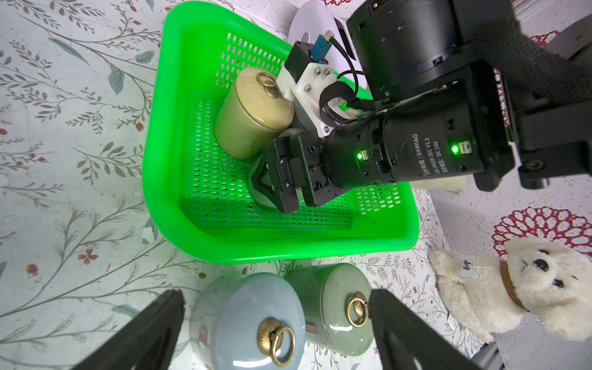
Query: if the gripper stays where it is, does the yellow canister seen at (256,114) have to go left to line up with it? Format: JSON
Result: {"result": false}
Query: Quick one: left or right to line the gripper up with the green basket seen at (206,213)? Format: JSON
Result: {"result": "left"}
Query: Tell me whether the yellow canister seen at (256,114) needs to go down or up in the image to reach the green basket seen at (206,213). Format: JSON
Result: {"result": "down"}
